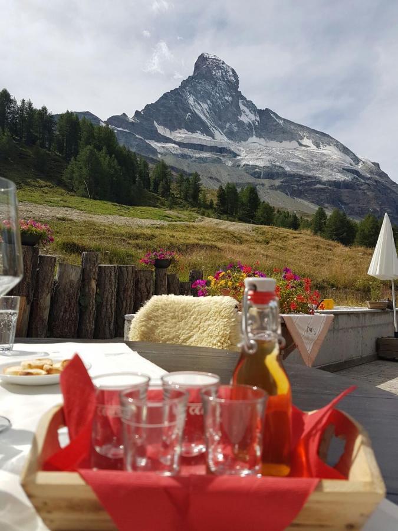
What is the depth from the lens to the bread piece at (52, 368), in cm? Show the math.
Opposite edges: (43, 369), (62, 366)
True span across the line of sight ≈ 4.8 cm
Apparent span = √((62 - 43)² + (369 - 366)²) = 19 px
Focal length ≈ 390 px
Distance = focal length · true span / apparent span = 390 · 4.8 / 19 = 98.5 cm
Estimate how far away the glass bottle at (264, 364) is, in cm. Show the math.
Opposite edges: (246, 278), (275, 475)
True span across the line of sight ≈ 23.6 cm
Apparent span = √((275 - 246)² + (475 - 278)²) = 199 px
Distance = focal length · true span / apparent span = 390 · 23.6 / 199 = 46.3 cm
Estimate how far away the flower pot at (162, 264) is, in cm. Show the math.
Opposite edges: (153, 263), (171, 264)
True span across the line of sight ≈ 24.3 cm
Apparent span = √((171 - 153)² + (264 - 263)²) = 18 px
Distance = focal length · true span / apparent span = 390 · 24.3 / 18 = 526.5 cm
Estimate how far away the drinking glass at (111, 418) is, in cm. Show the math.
Opposite edges: (121, 372), (119, 468)
True span across the line of sight ≈ 10.0 cm
Apparent span = √((121 - 119)² + (468 - 372)²) = 96 px
Distance = focal length · true span / apparent span = 390 · 10.0 / 96 = 40.6 cm
